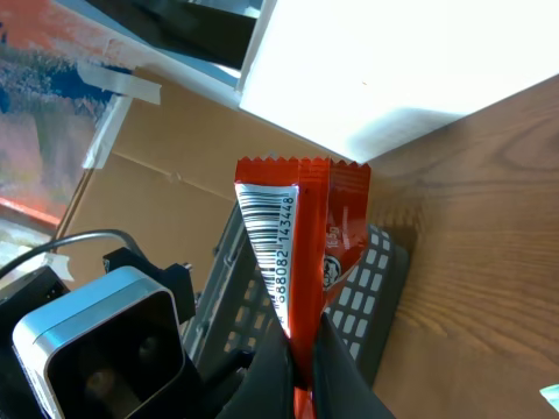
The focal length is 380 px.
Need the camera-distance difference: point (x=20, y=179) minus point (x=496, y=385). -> About 21.5 inches further away.
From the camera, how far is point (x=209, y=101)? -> 38.7 inches from the camera.
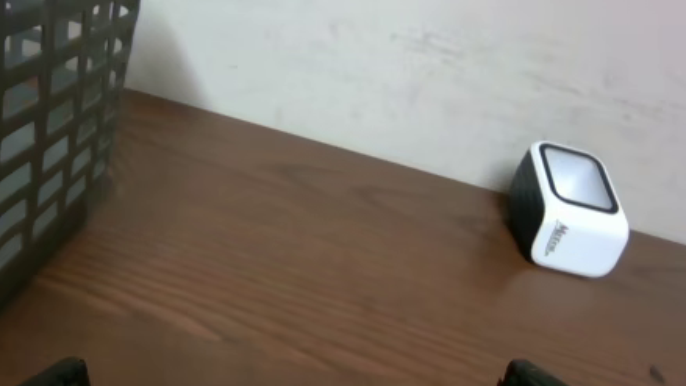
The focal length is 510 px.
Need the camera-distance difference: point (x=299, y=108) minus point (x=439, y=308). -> About 7.8 inches further away.
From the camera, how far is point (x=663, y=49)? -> 22.4 inches from the camera.
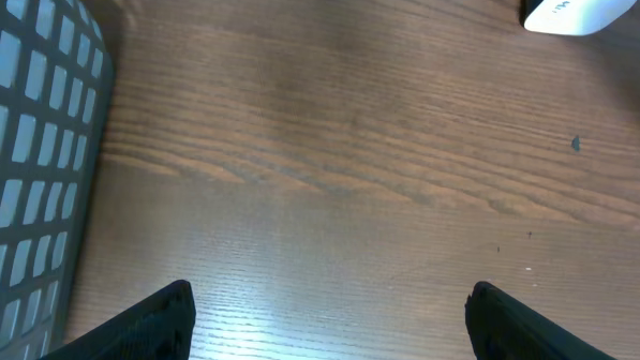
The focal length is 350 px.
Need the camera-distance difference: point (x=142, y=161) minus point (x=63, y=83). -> About 3.6 inches further away.
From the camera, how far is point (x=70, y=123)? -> 9.5 inches from the camera.
